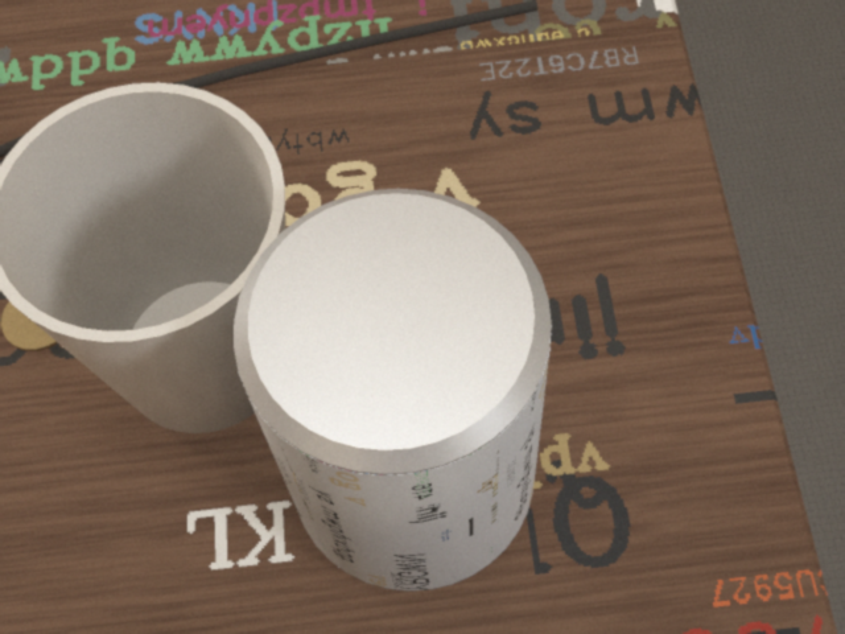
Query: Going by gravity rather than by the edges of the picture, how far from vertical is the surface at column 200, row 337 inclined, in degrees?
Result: Approximately 8°
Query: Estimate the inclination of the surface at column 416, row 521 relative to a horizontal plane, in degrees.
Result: Approximately 90°
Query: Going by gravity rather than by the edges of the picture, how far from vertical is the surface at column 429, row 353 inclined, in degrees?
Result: Approximately 90°
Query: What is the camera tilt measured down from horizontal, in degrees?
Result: Approximately 63°
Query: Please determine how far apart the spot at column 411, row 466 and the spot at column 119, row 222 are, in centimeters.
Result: Approximately 15.2 centimetres
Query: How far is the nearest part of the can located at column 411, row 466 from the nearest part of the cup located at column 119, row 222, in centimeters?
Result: Approximately 0.5 centimetres
